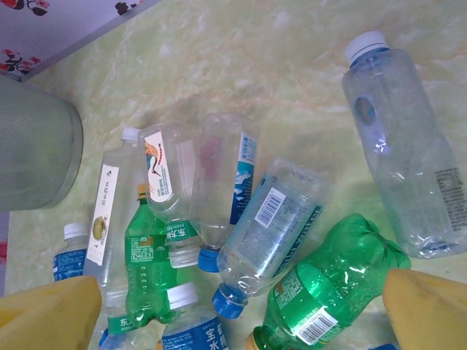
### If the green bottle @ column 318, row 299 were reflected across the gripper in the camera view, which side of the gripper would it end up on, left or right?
Left.

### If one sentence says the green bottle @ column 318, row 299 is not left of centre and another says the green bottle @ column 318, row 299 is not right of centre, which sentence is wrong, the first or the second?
The second.

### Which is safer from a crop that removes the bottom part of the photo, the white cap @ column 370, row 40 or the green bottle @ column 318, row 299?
The white cap.

